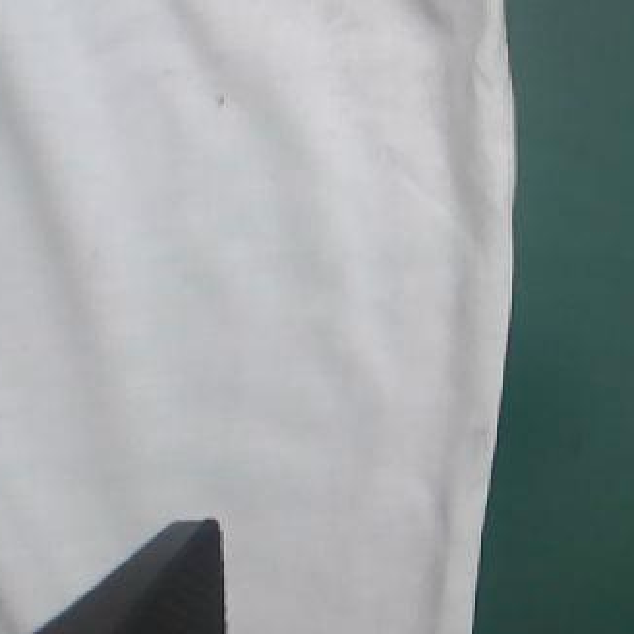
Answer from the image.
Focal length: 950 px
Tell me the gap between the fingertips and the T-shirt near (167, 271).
approx. 17.3 centimeters
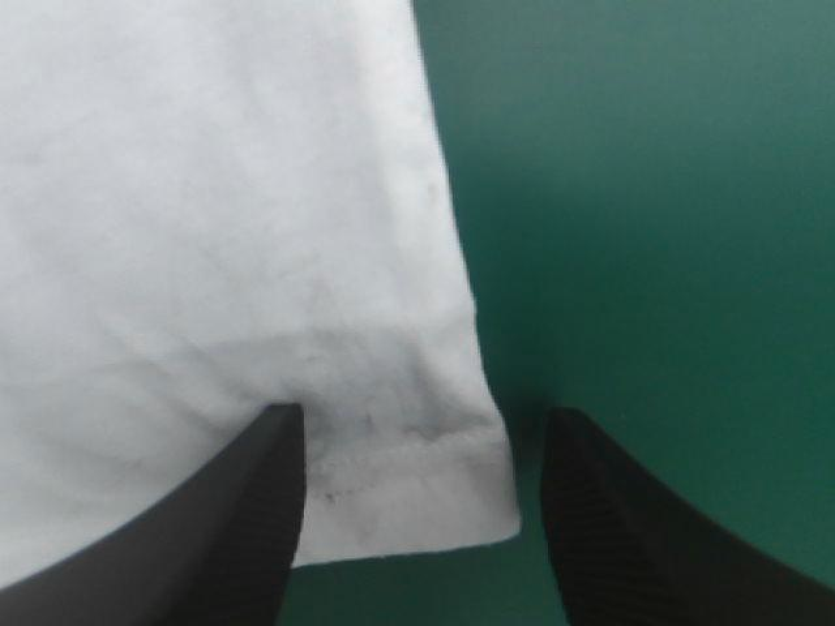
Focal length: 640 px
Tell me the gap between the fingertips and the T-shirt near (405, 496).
approx. 1.1 centimeters
